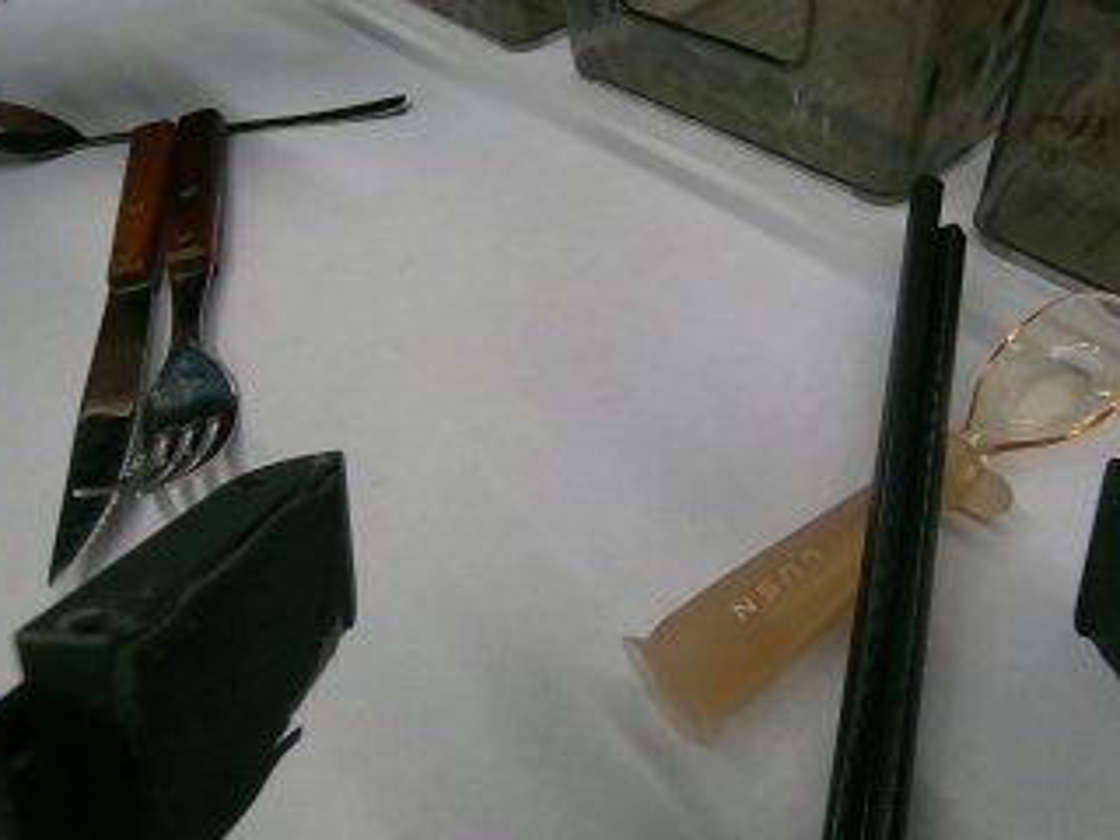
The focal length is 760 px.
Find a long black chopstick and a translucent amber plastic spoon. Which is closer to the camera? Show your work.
Long black chopstick: pixel (869, 757), depth ≈ 11.6 cm
Translucent amber plastic spoon: pixel (1065, 369), depth ≈ 16.7 cm
Depths: 11.6 < 16.7
Answer: long black chopstick
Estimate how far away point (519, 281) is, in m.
0.214
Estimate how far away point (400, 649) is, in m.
0.146
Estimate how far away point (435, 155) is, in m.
0.265
